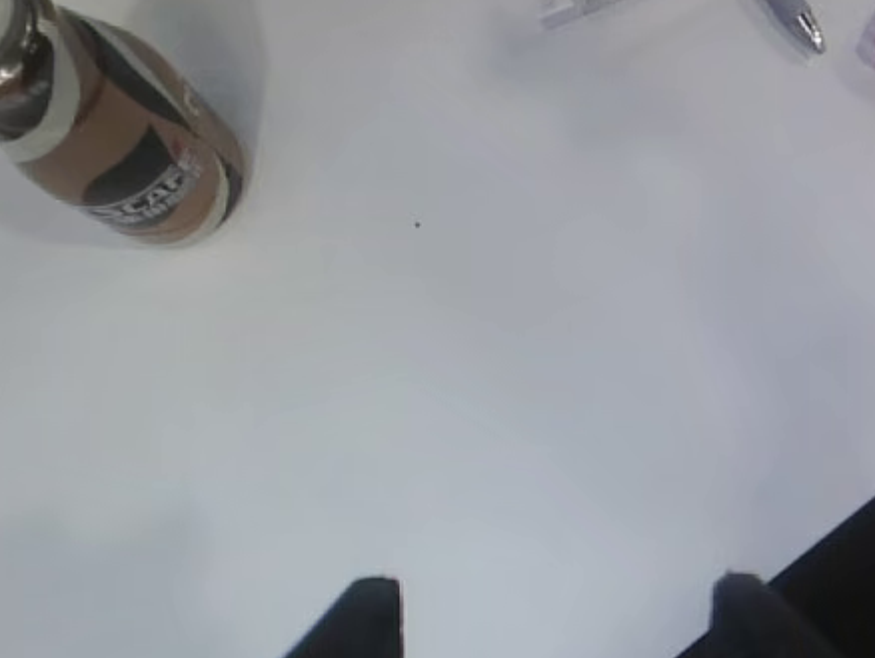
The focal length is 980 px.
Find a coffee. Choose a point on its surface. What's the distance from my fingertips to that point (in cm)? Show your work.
Where the fingertips would meet: pixel (555, 646), depth ≈ 12.0 cm
Coffee: pixel (98, 121), depth ≈ 28.6 cm
Forward = object depth - fingertip depth = 28.6 - 12.0 = 16.6 cm
Right of the fingertips ≈ -12.9 cm
Down from the fingertips ≈ -10.9 cm
Total distance = sqrt(forward^2 + right^2 + down^2) = sqrt(16.6^2 + (-12.9)^2 + (-10.9)^2) = 23.7 cm
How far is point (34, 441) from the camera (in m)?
0.383
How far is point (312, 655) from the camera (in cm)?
9.6
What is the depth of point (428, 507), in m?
0.381
